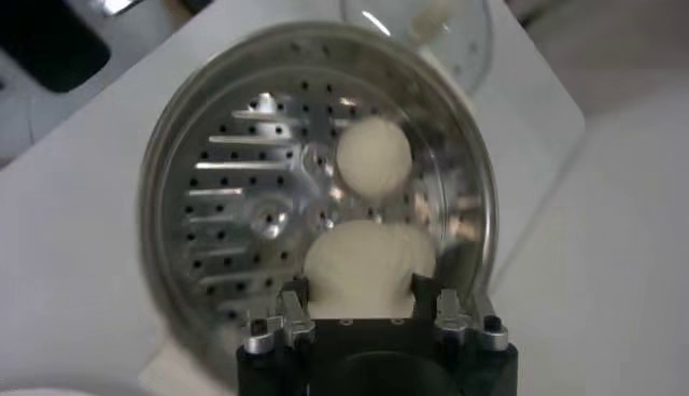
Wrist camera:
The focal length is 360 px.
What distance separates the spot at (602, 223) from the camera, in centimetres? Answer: 54 centimetres.
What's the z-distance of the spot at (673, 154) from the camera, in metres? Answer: 0.54 metres.
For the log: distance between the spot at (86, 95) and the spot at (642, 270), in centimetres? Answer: 113 centimetres.
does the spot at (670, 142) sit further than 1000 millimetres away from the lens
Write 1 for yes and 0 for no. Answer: 0
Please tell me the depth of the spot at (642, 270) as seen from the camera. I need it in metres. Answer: 0.46 metres.
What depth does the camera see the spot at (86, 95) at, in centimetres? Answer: 84 centimetres.
